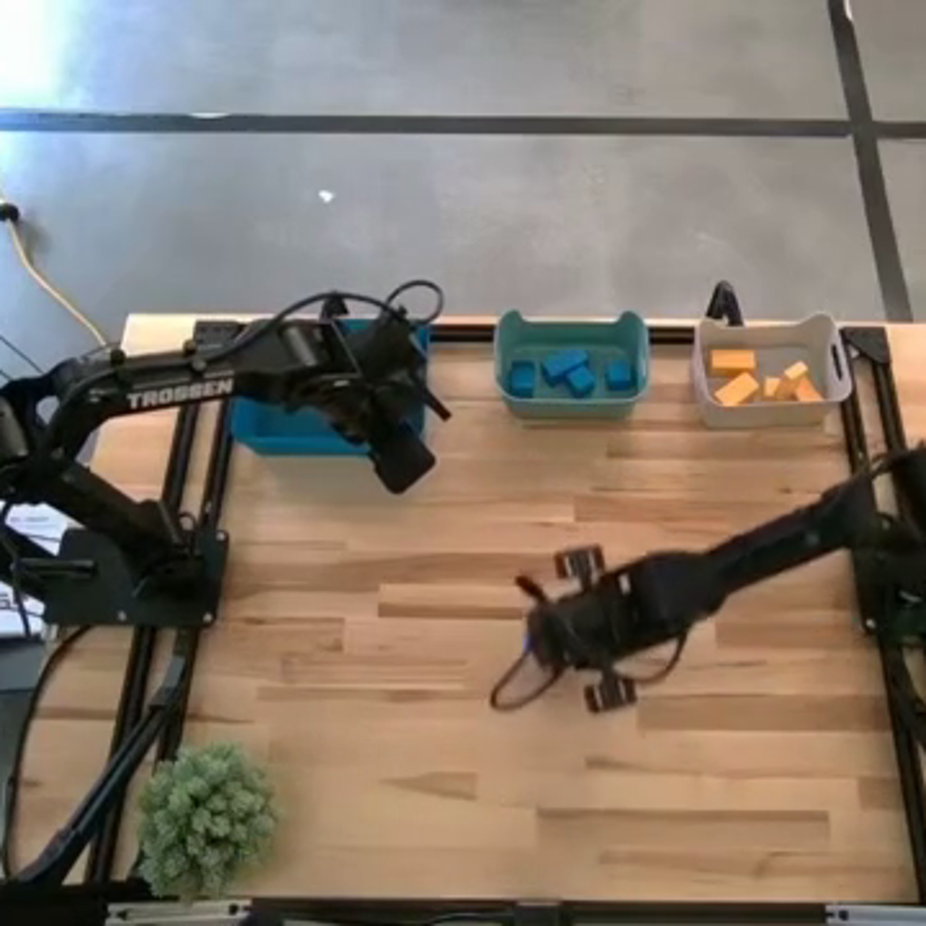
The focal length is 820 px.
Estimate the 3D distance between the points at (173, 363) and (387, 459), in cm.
26.1
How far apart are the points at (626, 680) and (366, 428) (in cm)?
39.9
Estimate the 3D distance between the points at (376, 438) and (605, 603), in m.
0.33
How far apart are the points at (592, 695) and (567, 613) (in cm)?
16.4
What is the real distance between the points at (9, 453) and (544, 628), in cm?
48.6
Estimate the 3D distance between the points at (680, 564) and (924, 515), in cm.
20.7
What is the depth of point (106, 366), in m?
0.69
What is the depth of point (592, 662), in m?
0.90
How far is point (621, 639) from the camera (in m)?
0.77
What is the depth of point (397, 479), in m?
0.91
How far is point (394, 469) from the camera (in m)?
0.91
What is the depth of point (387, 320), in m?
0.82
